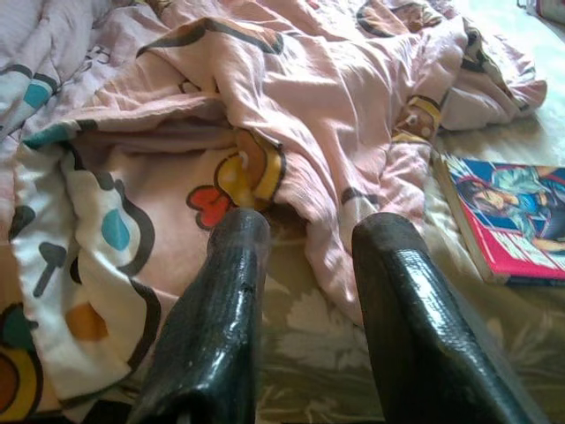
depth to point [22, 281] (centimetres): 20.6
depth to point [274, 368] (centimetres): 32.4
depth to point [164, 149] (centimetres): 28.5
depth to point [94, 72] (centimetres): 37.3
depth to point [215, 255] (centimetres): 7.5
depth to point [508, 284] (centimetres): 30.3
